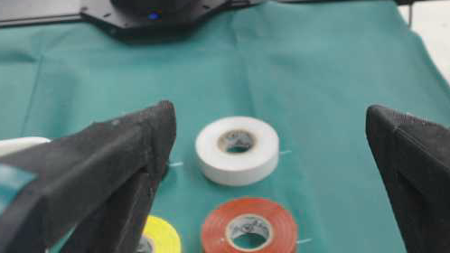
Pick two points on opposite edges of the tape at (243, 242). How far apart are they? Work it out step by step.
Actual size ~ 7.2 cm
Edge pixels: (201, 242), (295, 242)
Size in pixels = 295 - 201 = 94 px
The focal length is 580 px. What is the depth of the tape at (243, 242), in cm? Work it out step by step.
Depth = focal length * actual size / size in pixels = 580 * 7.2 / 94 = 44.4 cm
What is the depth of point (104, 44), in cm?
72.8
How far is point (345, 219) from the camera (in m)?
0.490
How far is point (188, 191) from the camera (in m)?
0.514
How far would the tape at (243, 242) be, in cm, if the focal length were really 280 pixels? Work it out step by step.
Depth = focal length * actual size / size in pixels = 280 * 7.2 / 94 = 21.4 cm
